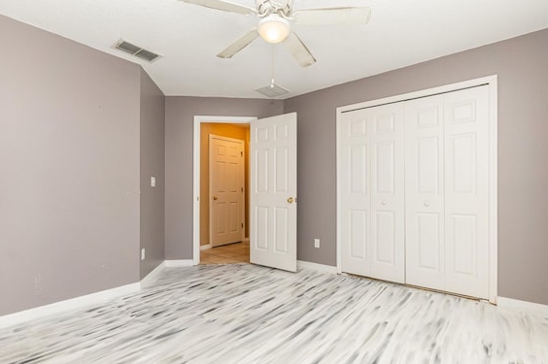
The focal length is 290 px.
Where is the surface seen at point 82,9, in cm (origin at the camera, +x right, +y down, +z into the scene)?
(-151, -136, 236)

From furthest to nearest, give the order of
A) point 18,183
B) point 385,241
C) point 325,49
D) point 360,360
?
point 385,241, point 325,49, point 18,183, point 360,360

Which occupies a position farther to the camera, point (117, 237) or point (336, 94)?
point (336, 94)

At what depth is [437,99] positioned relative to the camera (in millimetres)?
3157

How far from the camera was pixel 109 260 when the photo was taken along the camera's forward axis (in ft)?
9.86

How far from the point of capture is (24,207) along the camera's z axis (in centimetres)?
249

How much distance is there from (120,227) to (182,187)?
4.30ft

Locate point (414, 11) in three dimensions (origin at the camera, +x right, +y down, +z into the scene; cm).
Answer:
(111, -134, 235)

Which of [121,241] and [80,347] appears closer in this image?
[80,347]

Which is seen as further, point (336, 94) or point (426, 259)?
point (336, 94)

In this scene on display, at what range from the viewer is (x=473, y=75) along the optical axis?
2.95 metres

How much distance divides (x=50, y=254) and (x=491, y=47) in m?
4.55

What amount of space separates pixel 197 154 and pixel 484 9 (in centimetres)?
357

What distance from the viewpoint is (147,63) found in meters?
3.30

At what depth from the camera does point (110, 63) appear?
309cm

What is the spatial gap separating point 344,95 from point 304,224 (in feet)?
6.05

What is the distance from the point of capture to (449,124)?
307cm

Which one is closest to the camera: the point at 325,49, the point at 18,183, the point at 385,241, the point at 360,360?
the point at 360,360

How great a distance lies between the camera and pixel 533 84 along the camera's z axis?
265 cm

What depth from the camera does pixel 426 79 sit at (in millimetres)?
3246

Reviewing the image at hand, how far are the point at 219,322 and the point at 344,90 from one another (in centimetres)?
311

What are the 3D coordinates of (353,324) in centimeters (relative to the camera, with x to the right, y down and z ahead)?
(65, 118, 238)

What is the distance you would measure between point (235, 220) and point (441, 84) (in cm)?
444
